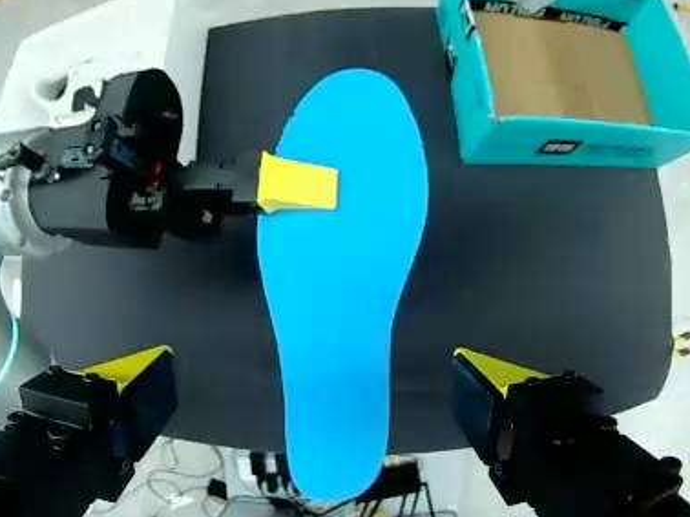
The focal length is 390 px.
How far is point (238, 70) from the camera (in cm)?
60.7
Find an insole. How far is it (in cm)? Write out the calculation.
Pixel: (334, 267)
Endpoints: (262, 271), (400, 295)
Size in the image = √((400 - 262)² + (295 - 271)²) = 140 px
Physical size ≈ 7.1 cm
Depth = focal length × physical size / size in the image = 390 × 7.1 / 140 = 19.8 cm
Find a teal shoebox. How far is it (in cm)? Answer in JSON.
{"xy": [564, 53], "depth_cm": 52.3}
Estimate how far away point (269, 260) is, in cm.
19.4
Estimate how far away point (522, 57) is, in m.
0.534
